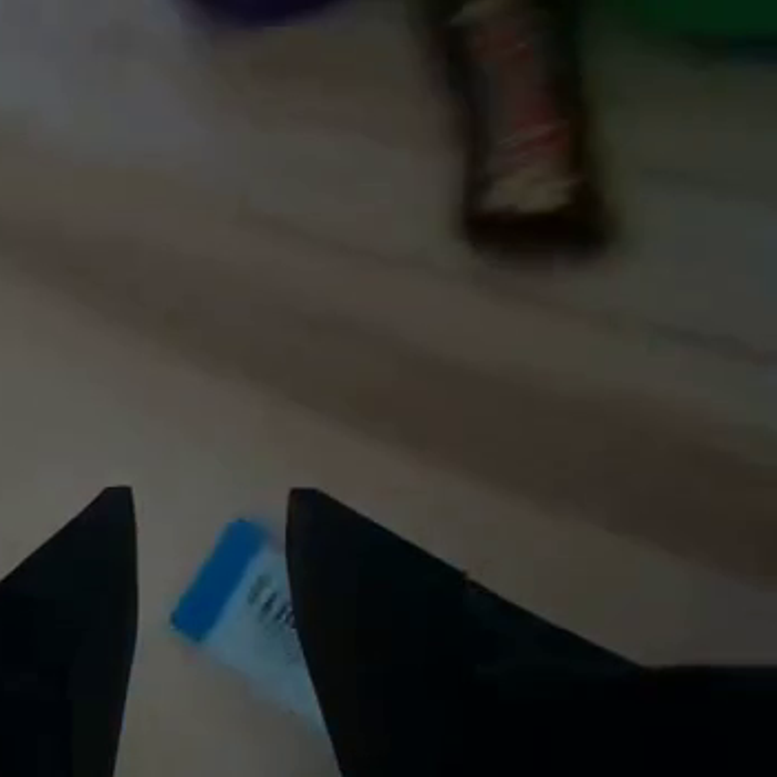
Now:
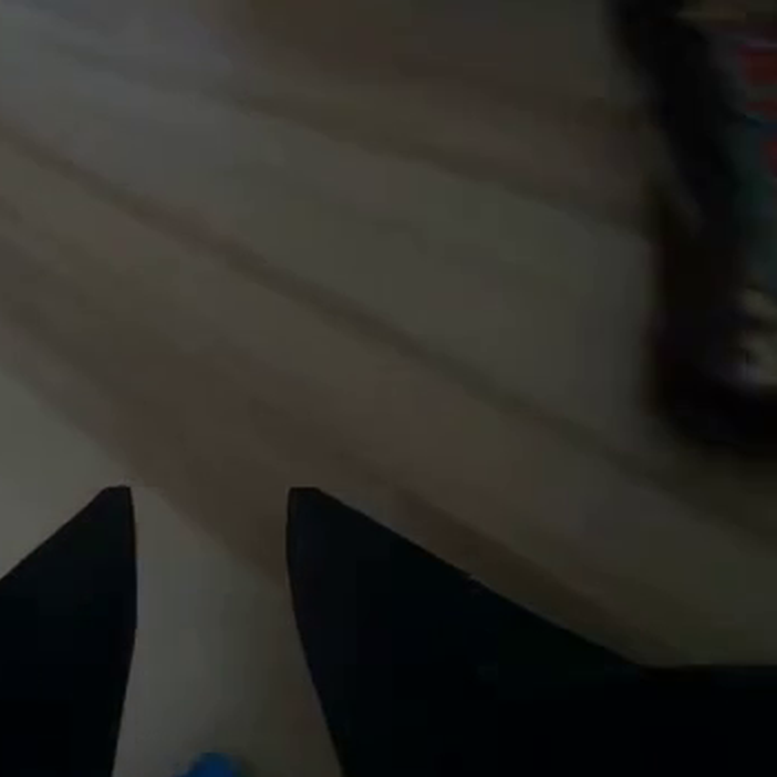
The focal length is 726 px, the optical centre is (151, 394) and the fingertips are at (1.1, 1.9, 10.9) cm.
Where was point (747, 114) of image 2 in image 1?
[487, 67]
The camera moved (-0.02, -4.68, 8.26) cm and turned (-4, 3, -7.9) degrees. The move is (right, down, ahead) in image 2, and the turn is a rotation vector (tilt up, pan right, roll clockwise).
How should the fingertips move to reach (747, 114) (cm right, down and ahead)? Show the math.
Same point in image 1: (487, 67)
Lens distortion: small
Without the rotation = (487, 67) rotated by (4, -3, 7.9) degrees = (497, 61)
Disparity in x = 497 - 747 = -250 px
Pixels from centre = 497 - 151 = 346 px
Depth = (focal length × move right - pixels from centre × move ahead) / disparity = (726 × (-0.02) - 346 × 8.26) / (-250) = (-14.52 - 2857.96) / (-250) = -2872.48 / (-250) = 11.5 cm
Right of the camera ≈ 9.6 cm
Down from the camera ≈ -4.5 cm
Offset = (right, down, depth) - fingertips = (9.6, -4.5, 11.5) - (1.1, 1.9, 10.9) = (8.5, -6.4, 0.6) cm
Between the fingers? no
